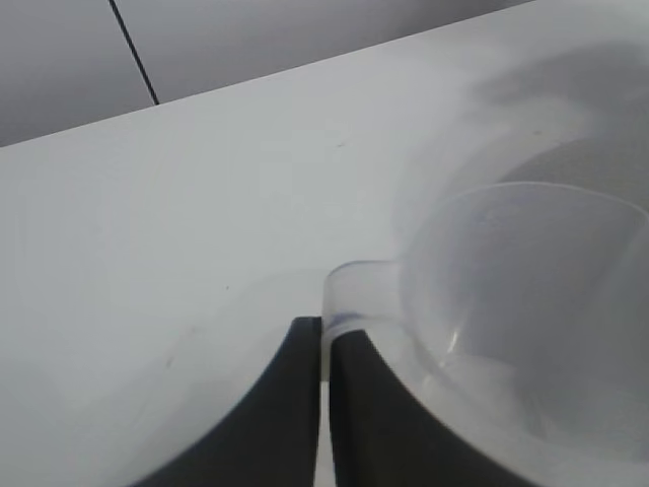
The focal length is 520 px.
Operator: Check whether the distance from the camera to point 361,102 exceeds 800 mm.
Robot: No.
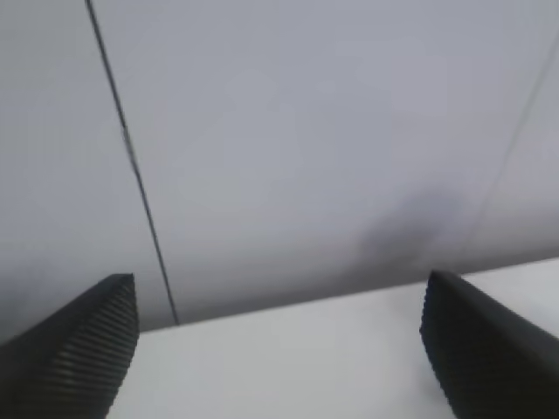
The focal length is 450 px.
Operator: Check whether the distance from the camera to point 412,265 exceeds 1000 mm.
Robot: No.
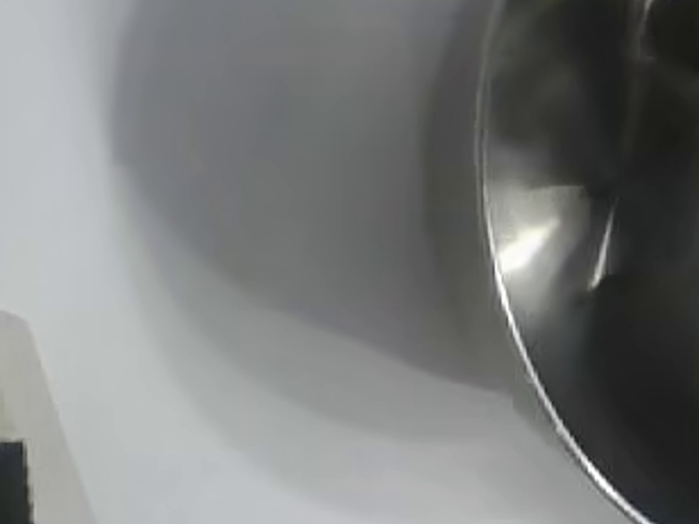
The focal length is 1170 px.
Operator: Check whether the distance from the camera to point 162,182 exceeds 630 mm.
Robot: No.
